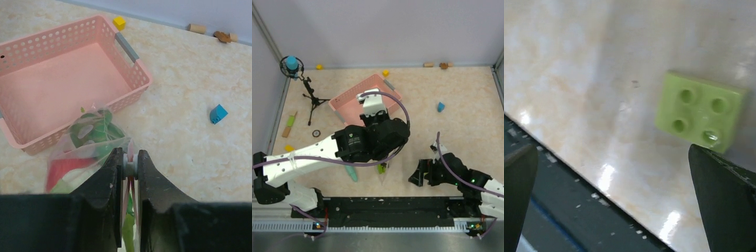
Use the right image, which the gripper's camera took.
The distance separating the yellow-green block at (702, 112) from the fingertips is 2.1 inches.
